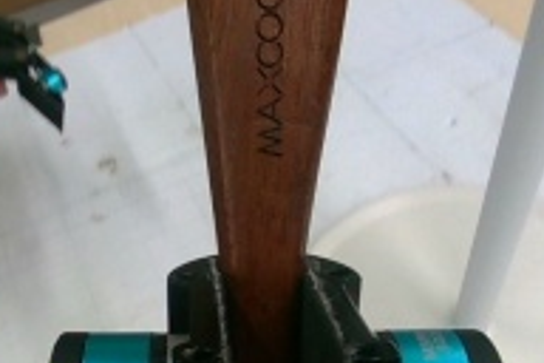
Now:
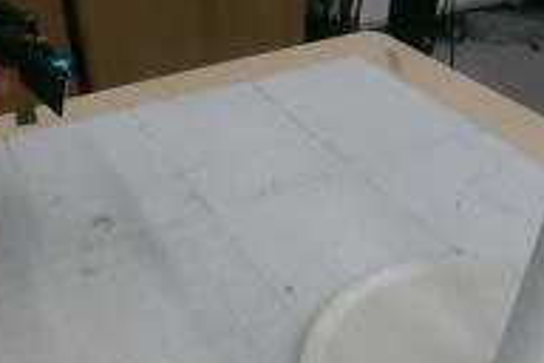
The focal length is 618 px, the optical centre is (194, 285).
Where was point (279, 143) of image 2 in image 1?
hidden
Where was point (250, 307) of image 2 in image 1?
hidden
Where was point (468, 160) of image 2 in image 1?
[472, 65]
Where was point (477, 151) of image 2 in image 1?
[482, 53]
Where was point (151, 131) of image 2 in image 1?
[152, 53]
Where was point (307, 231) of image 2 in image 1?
hidden
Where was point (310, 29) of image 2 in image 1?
out of view
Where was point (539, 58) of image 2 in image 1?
out of view
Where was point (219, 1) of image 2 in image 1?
out of view
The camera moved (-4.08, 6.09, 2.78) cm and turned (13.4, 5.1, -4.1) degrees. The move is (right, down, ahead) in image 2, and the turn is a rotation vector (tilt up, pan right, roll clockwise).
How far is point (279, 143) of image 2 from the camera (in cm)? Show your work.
In image 1: hidden, so can't triangulate
Depth by eye ~ 53.3 cm
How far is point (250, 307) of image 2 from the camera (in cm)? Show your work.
In image 1: hidden, so can't triangulate
Depth by eye ~ 38.2 cm
